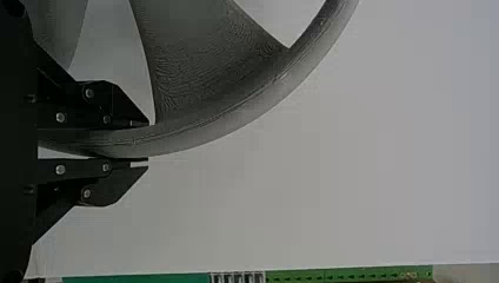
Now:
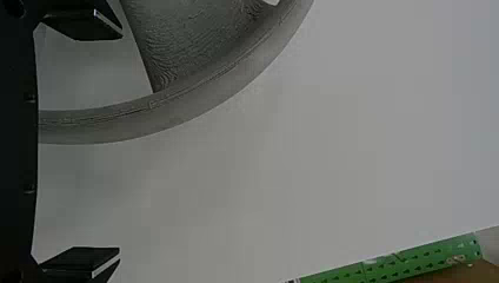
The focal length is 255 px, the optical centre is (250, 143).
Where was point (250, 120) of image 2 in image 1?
[243, 140]
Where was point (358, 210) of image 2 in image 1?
[313, 230]
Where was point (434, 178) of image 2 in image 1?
[379, 219]
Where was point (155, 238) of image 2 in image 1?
[147, 216]
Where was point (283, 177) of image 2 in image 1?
[259, 191]
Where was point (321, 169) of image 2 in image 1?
[291, 191]
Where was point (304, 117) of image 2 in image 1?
[287, 147]
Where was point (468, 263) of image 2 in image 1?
[418, 281]
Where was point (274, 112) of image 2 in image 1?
[264, 138]
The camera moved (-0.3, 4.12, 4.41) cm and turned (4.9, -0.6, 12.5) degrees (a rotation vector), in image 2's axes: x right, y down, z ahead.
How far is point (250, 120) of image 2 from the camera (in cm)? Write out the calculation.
Same point in image 1: (243, 140)
Lens distortion: small
Without the rotation = (243, 140) rotated by (-4.9, 0.6, -12.5) degrees = (248, 163)
Shift in y = 163 - 120 = 43 px
Pixels from centre = 163 - 143 = 20 px
Depth = (focal length * move down - pixels from centre * move ahead) / shift = (255 * 4.12 - 20 * 4.41) / 43 = (1050.6 - 88.2) / 43 = 962.4 / 43 = 22.4 cm
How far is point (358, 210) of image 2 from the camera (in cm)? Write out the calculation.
Same point in image 1: (313, 230)
Lens distortion: small
Without the rotation = (313, 230) rotated by (-4.9, 0.6, -12.5) degrees = (338, 238)
Shift in y = 238 - 210 = 28 px
Pixels from centre = 238 - 143 = 95 px
Depth = (focal length * move down - pixels from centre * move ahead) / shift = (255 * 4.12 - 95 * 4.41) / 28 = (1050.6 - 418.95) / 28 = 631.65 / 28 = 22.6 cm
